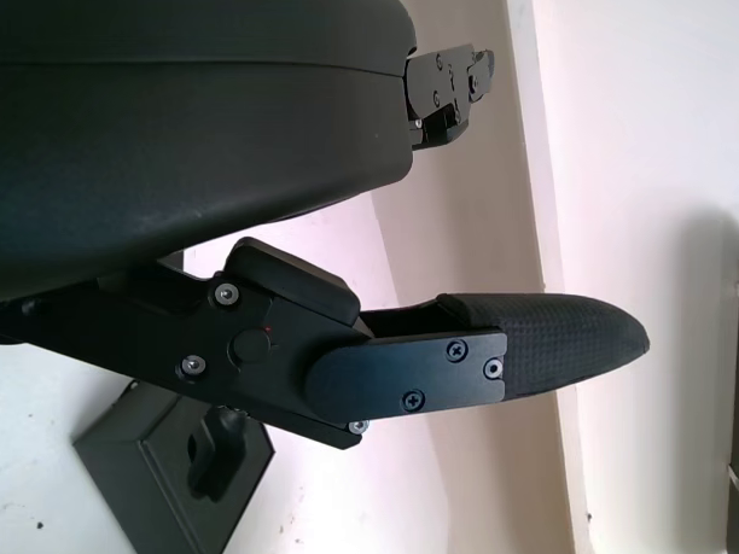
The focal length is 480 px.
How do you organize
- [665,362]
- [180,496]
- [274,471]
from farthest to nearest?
[665,362], [274,471], [180,496]

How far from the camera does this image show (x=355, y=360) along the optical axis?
78 mm

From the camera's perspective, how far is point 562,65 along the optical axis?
38.2cm

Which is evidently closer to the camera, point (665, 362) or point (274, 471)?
point (274, 471)

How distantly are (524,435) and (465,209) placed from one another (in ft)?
0.89

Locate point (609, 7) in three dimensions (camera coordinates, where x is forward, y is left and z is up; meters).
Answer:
(0.360, -0.185, 0.207)

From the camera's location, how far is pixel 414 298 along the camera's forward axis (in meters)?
0.50

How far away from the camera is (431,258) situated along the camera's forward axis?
48.4 cm

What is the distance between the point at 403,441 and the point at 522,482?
0.545ft

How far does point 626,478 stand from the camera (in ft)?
1.67

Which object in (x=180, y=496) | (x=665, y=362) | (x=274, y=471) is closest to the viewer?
(x=180, y=496)

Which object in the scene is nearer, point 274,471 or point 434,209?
point 274,471

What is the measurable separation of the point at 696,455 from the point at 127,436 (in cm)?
53.5

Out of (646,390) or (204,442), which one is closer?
(204,442)

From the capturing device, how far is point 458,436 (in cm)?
56.3

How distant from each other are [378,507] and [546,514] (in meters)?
0.26

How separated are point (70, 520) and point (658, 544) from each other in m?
0.60

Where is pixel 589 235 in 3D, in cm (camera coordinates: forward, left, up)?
(42.5, -19.8, 3.7)

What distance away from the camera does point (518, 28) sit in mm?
358

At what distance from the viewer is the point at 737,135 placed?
1.214ft

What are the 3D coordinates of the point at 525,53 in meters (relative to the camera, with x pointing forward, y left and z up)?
(0.364, -0.121, 0.173)

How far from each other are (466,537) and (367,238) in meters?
0.43

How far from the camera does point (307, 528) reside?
0.33 metres
